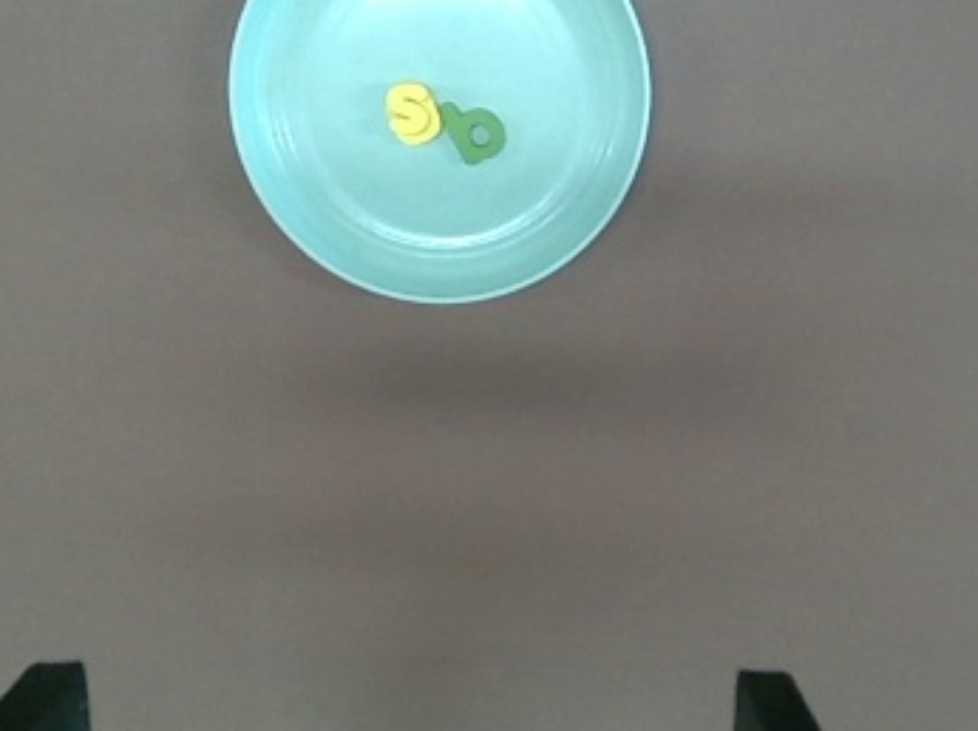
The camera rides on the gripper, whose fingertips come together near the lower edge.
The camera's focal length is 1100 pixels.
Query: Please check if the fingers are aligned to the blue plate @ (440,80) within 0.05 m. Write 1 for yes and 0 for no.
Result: 0
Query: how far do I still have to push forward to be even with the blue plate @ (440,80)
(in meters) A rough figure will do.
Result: Around 0.39 m forward.
